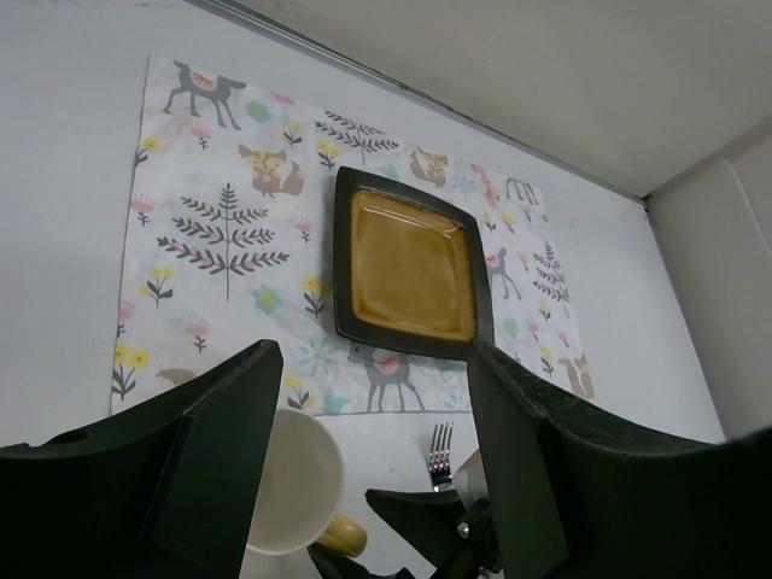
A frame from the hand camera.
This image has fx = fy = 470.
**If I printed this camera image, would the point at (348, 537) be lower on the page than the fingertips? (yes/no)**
Yes.

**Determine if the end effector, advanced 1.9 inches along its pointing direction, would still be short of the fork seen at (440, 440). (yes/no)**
Yes.

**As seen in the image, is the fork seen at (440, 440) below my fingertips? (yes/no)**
Yes.

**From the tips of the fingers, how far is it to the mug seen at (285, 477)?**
7.5 inches.

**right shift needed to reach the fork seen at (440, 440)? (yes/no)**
Yes.

